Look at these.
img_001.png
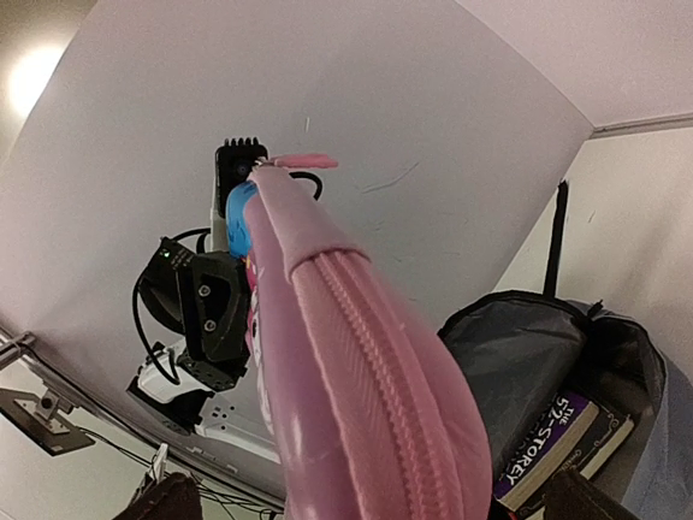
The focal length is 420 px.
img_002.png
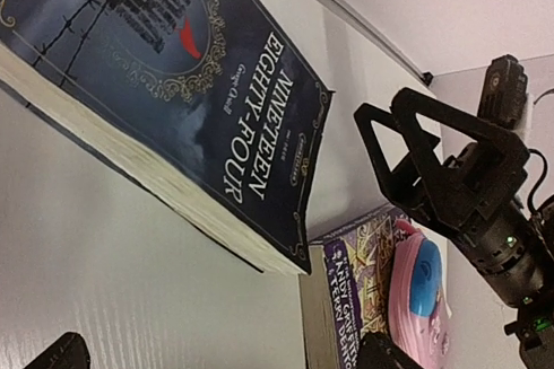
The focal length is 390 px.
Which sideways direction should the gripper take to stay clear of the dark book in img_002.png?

right

